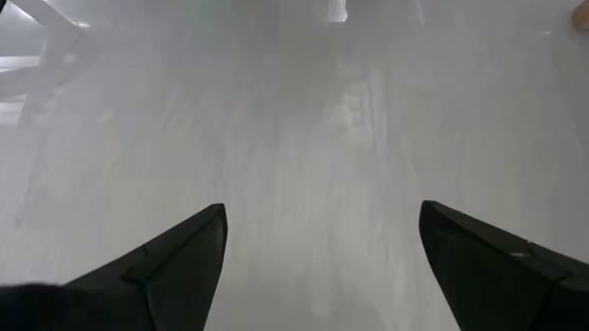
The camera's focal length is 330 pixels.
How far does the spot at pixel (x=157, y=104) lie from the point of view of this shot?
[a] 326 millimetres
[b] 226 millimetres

[b] 226 millimetres

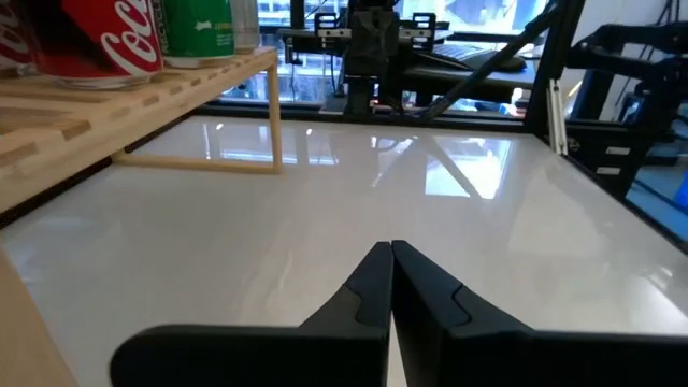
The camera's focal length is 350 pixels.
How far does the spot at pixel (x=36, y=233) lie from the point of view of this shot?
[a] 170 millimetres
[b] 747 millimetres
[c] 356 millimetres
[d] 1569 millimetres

[c] 356 millimetres

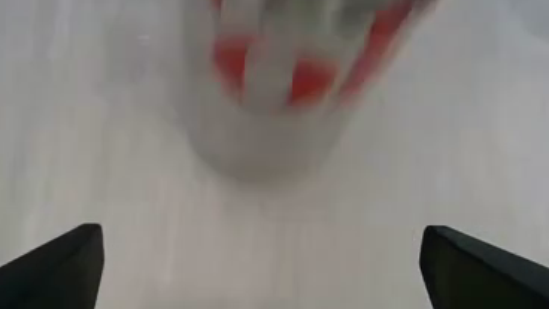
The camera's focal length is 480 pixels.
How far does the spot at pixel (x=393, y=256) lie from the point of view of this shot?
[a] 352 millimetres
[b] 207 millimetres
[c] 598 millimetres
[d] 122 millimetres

[b] 207 millimetres

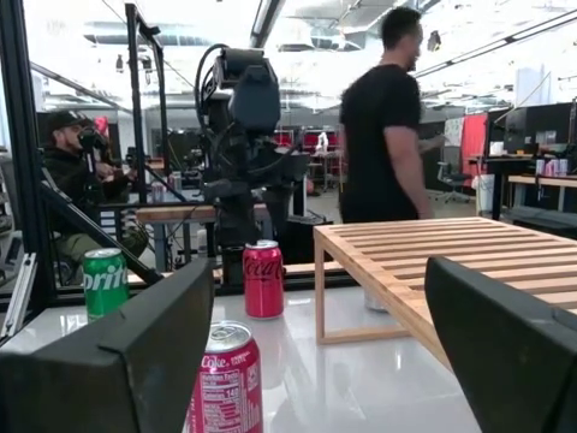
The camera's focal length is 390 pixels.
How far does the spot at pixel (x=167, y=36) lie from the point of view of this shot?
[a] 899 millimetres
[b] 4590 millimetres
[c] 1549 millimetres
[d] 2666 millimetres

[b] 4590 millimetres

